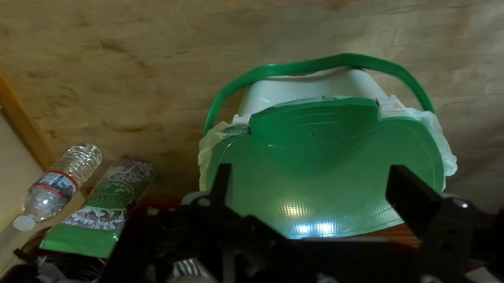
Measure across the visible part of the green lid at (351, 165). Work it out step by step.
Physical size ≈ 23.2 cm
Opposite edges: (206, 184), (440, 155)
Size in the image = √((440 - 206)² + (184 - 155)²) = 236 px
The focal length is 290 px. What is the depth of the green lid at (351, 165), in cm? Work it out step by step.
Distance = focal length · physical size / size in the image = 290 · 23.2 / 236 = 28.5 cm
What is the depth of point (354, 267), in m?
0.084
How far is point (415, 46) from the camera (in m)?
0.442
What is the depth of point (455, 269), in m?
0.073
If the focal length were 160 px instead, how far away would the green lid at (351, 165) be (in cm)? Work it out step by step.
Distance = focal length · physical size / size in the image = 160 · 23.2 / 236 = 15.7 cm
